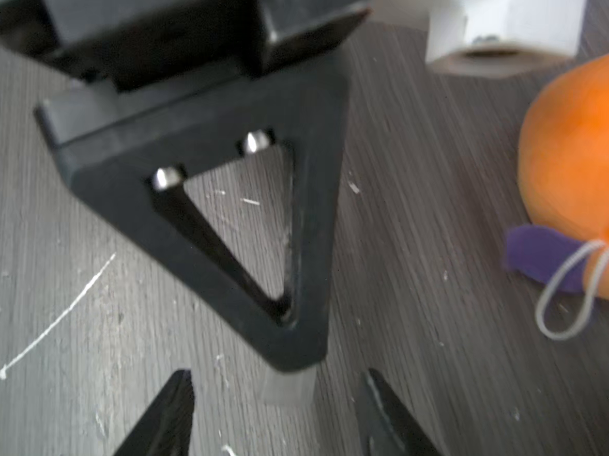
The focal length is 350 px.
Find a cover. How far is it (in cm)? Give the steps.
Pixel: (288, 392)
Edges: (264, 379), (314, 389)
Size in pixels = sqrt((314 - 264)^2 + (389 - 379)^2) = 51 px
Real size ≈ 2.3 cm
Depth = focal length * real size / size in pixels = 350 * 2.3 / 51 = 15.8 cm
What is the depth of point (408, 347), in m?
0.163
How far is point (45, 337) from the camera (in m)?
0.170
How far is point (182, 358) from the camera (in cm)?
16.5
